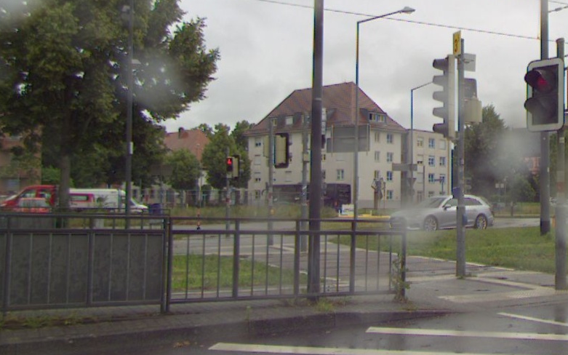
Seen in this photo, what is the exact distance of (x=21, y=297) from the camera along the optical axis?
23.7 ft

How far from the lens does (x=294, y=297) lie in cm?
816

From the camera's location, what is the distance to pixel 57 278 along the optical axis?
23.9ft

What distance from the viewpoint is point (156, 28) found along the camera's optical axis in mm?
31338

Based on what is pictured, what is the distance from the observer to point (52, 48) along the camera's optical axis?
2648 cm

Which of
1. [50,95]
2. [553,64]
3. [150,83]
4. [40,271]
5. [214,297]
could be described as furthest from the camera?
[150,83]

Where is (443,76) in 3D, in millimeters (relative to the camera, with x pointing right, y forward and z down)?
(2696, 11844, -1654)

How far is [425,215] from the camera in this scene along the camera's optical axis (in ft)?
84.4

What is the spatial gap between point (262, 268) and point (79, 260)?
5388 mm

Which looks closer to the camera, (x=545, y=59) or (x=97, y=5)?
(x=545, y=59)

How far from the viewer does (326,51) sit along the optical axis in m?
18.6

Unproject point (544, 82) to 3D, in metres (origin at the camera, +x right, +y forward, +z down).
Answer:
(3.67, 9.65, -1.29)

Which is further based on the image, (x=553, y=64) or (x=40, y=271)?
(x=553, y=64)

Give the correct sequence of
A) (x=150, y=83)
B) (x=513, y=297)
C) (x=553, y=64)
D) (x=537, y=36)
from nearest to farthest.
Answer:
(x=513, y=297), (x=553, y=64), (x=537, y=36), (x=150, y=83)

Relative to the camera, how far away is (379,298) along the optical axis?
8296mm

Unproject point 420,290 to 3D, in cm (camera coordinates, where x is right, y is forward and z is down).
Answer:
(177, 909, 141)

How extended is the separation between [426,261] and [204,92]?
21.2m

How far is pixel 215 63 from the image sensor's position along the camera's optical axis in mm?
30476

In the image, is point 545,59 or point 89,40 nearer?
point 545,59

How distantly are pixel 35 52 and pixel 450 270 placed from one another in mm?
19511

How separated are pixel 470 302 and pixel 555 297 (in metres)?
2.06

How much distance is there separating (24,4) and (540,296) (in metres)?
24.0

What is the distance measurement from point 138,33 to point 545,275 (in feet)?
71.0
